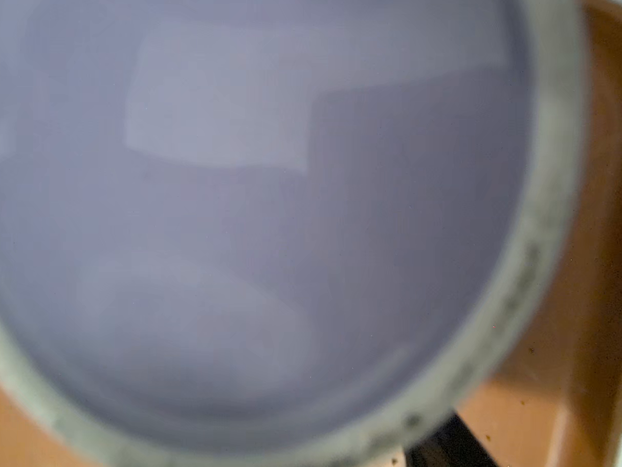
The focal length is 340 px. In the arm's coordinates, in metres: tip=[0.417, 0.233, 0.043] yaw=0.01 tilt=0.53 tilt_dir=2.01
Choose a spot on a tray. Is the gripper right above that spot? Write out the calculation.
Tray: pixel (544, 415)
Where the gripper would land: (326, 340)
Error right in the picture ~ 0.069 m
Error up in the picture ~ -0.015 m
Picture right, in the arm's axes = (cos(yaw), sin(yaw)) = (cos(0.01), sin(0.01)) = (1.000, 0.010)
Picture up, in the arm's axes = (-sin(yaw), cos(yaw)) = (-0.010, 1.000)
Move = error right * picture right + error up * picture up = 0.069 * (1.000, 0.010) + (-0.015) * (-0.010, 1.000) = (0.069, -0.014) m
New position = tip + move = (0.417, 0.233) + (0.069, -0.014) = (0.486, 0.219) m
Length of the move = sqrt(0.069**2 + (-0.014)**2) = 0.070 m
Lined up (within 0.02 m)? 0.070 >= 0.02, so no
